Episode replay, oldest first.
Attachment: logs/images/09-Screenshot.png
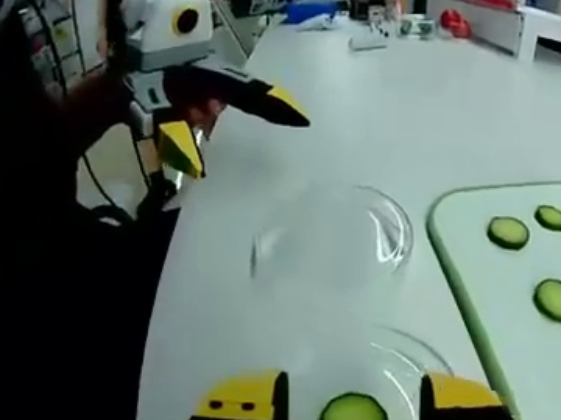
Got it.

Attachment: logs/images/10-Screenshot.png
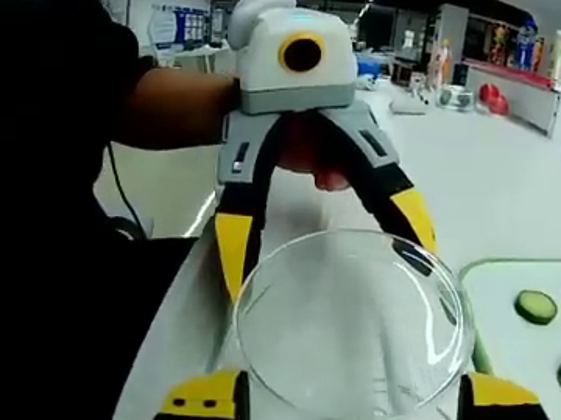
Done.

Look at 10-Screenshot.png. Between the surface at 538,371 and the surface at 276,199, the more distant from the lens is the surface at 276,199.
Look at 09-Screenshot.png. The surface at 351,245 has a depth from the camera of 23 cm.
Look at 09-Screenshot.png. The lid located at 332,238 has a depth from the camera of 23 cm.
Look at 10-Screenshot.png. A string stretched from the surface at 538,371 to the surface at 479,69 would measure 132 cm.
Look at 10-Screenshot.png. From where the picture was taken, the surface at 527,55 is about 81 cm away.
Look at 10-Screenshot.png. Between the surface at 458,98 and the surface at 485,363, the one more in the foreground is the surface at 485,363.
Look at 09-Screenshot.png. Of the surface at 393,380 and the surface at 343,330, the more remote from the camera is the surface at 343,330.
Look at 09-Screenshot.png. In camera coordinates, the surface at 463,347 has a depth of 15 cm.
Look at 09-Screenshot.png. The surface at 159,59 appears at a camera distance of 25 cm.
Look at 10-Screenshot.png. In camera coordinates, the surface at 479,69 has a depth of 106 cm.
